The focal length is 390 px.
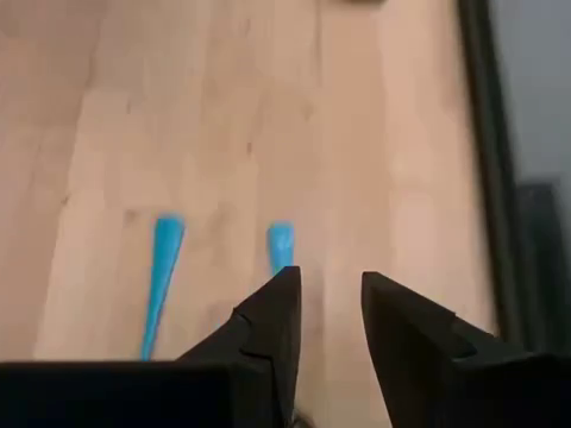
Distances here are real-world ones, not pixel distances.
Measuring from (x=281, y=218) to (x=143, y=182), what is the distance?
0.341 feet

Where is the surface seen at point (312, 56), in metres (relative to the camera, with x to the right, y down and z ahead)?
(0.022, -0.127, 0.311)

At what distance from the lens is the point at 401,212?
27.1cm

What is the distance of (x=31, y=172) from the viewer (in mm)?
286

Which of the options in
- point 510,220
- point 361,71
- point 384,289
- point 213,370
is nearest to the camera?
point 213,370

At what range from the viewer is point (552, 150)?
275 mm

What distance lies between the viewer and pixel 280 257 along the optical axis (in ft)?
0.860

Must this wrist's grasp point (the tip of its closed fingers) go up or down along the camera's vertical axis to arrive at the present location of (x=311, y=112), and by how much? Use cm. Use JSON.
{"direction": "up", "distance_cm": 9.7}

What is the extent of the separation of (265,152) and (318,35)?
115 mm

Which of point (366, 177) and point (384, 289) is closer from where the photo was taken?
point (384, 289)

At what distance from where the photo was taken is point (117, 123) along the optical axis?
11.67 inches

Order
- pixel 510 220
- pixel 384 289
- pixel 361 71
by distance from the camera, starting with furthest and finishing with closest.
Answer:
pixel 361 71 > pixel 510 220 > pixel 384 289

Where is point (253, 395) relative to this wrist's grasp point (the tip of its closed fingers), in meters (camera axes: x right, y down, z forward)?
(-0.018, 0.004, -0.060)

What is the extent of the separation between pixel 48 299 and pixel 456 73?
343 mm

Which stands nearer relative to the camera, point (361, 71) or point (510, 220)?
point (510, 220)

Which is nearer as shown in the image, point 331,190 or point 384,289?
point 384,289

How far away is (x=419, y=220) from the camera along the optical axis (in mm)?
269

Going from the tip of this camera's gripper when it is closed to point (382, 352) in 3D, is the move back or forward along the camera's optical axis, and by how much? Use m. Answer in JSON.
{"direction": "back", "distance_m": 0.021}

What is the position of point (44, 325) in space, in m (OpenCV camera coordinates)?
(-0.157, 0.073, 0.254)

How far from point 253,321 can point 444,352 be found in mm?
33

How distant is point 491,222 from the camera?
261mm

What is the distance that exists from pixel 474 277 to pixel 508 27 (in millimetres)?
203

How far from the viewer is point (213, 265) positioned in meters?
0.263

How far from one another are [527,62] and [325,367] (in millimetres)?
274

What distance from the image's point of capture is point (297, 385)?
0.239 m

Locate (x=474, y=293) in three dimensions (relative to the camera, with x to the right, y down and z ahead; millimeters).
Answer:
(126, 53, 253)

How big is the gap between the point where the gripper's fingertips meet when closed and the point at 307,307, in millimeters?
150
